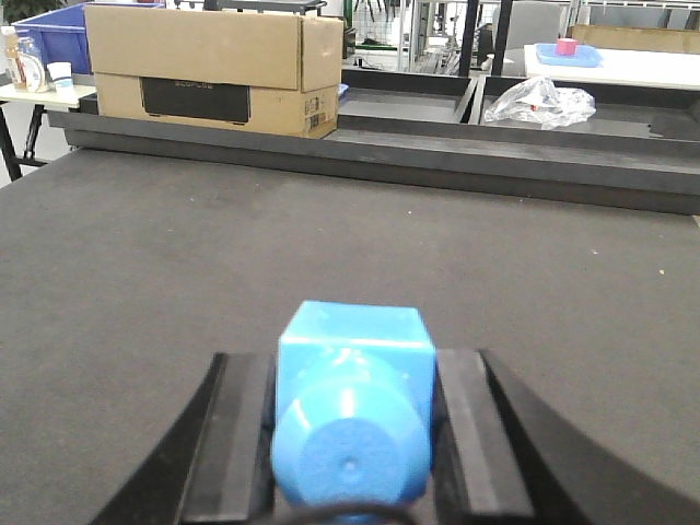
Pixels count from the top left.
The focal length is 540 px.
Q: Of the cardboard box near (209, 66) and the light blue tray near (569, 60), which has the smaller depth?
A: The cardboard box.
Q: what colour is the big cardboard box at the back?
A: Brown
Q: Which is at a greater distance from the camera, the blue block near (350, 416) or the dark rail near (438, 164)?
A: I think the dark rail.
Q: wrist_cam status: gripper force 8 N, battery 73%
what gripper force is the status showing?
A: 8 N
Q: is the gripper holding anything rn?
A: A shiny light blue object
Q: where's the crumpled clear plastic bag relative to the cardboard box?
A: The plastic bag is to the right of the cardboard box.
